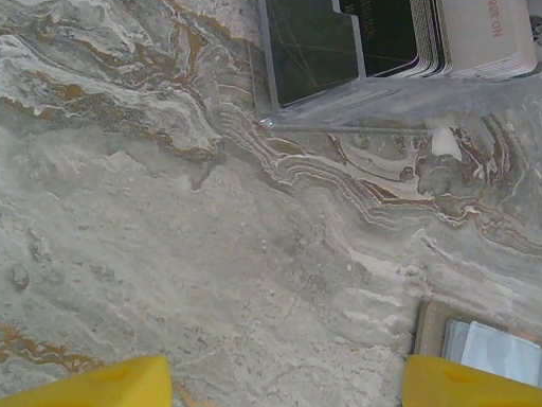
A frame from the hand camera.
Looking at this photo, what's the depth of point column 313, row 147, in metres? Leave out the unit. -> 0.179
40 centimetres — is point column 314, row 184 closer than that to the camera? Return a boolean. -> true
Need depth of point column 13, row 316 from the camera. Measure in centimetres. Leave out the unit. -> 12.3
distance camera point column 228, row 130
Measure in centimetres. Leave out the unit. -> 16.3
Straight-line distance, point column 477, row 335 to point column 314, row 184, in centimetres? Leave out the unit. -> 11.6
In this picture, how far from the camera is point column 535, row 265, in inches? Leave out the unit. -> 9.1
